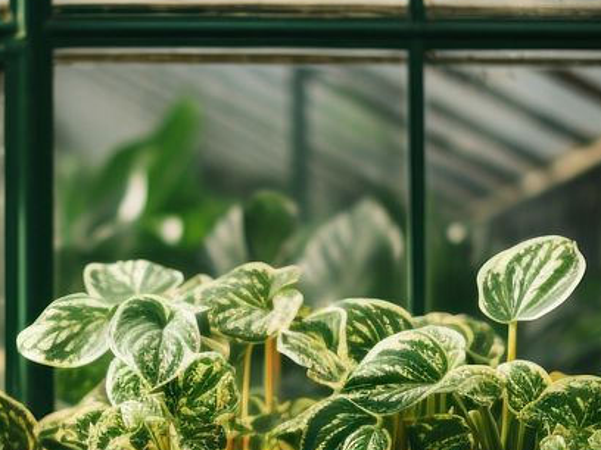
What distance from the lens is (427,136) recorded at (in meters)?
2.92

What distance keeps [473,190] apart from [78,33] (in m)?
1.03

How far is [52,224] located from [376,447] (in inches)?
43.8

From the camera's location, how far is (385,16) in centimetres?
295

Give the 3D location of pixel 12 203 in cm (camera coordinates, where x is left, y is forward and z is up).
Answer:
(70, 284, 5)

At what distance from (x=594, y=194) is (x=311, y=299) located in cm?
73

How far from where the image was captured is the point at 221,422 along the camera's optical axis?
2.29 m

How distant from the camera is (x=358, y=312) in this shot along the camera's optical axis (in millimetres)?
2385

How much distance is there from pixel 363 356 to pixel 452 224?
63 cm

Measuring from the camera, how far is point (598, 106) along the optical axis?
2957 mm

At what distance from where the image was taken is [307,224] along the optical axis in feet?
9.48

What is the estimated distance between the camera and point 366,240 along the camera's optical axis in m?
2.90

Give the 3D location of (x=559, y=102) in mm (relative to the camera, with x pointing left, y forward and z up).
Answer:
(-628, 2955, 296)

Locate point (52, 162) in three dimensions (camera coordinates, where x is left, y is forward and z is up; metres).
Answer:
(0.61, 2.85, 0.15)

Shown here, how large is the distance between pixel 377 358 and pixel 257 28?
1.09m

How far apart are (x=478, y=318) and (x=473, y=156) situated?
0.40m

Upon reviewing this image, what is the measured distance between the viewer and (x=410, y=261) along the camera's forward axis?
9.47 ft

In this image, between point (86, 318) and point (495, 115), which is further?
point (495, 115)

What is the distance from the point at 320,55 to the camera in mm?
2941

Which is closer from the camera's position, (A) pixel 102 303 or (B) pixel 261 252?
(A) pixel 102 303

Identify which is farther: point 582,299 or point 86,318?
point 582,299
